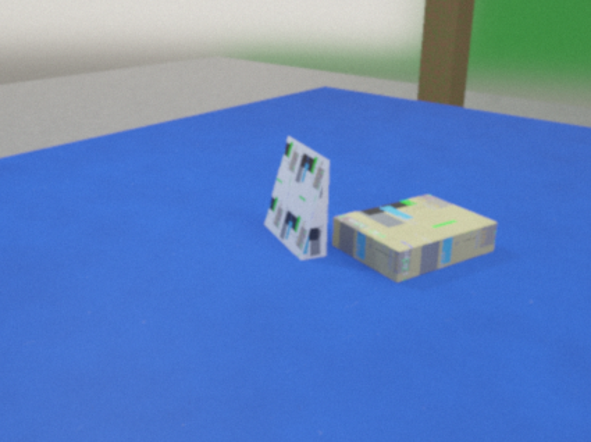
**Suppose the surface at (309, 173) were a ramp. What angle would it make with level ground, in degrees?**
74

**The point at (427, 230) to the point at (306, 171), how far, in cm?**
11

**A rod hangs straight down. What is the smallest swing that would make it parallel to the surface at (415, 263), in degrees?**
0

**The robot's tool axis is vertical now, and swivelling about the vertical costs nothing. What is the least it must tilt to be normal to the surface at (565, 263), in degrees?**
0

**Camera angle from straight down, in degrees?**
68

